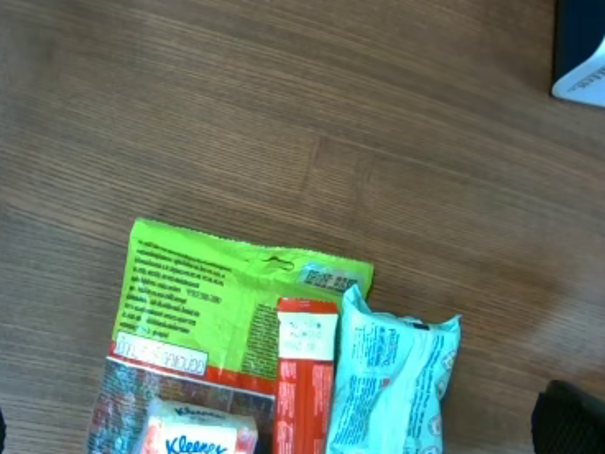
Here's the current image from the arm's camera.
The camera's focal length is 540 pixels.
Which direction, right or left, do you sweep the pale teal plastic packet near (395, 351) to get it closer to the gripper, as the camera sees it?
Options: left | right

left

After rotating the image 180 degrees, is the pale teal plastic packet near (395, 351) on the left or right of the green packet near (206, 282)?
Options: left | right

left

